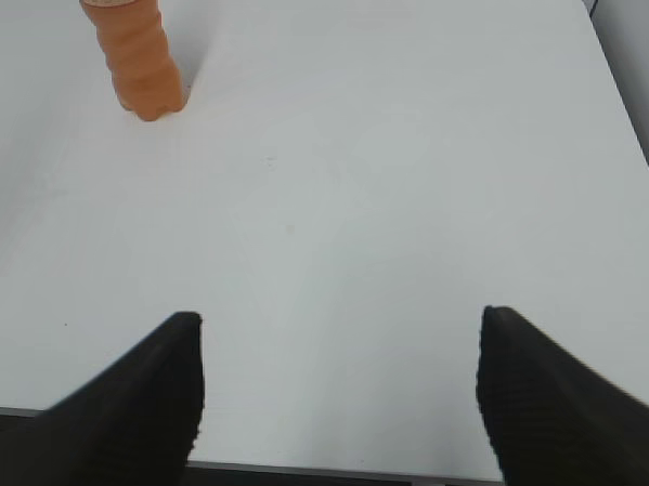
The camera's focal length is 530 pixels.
What is the separation between the fingertips and the bottle?
0.402 m
